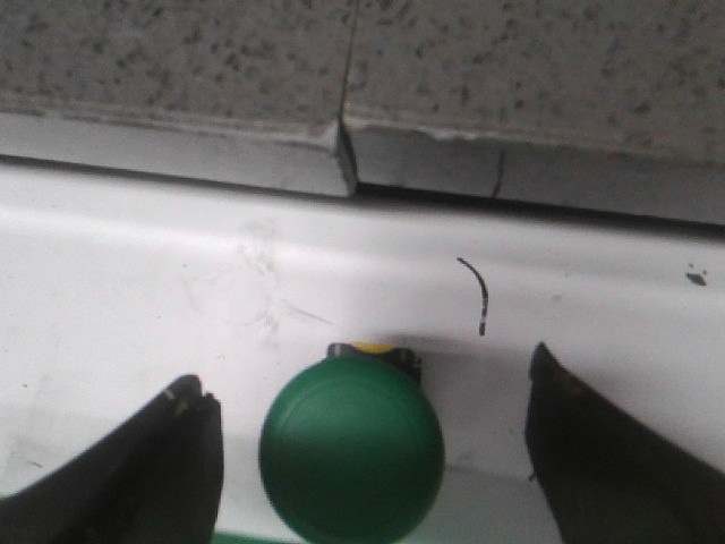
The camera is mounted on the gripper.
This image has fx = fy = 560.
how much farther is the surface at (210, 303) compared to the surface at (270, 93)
89 mm

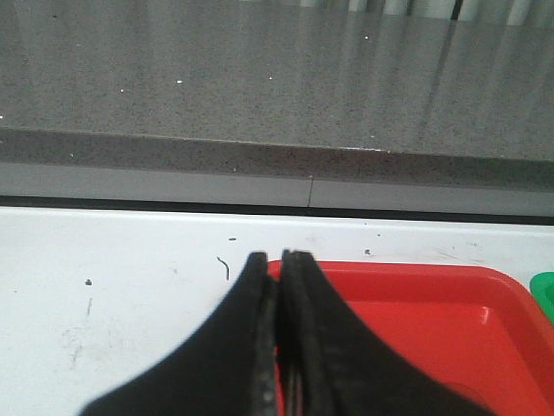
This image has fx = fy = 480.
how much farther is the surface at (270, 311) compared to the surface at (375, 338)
22 mm

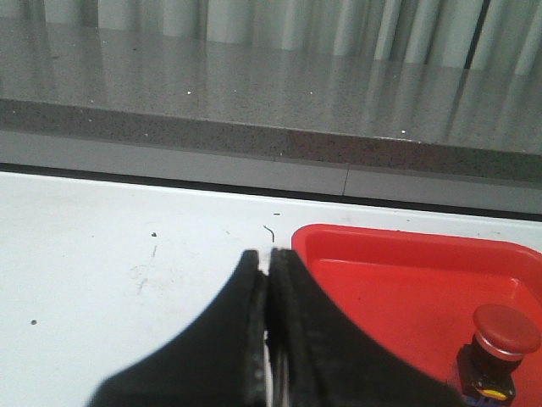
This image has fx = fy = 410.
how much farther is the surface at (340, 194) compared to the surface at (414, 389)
494 mm

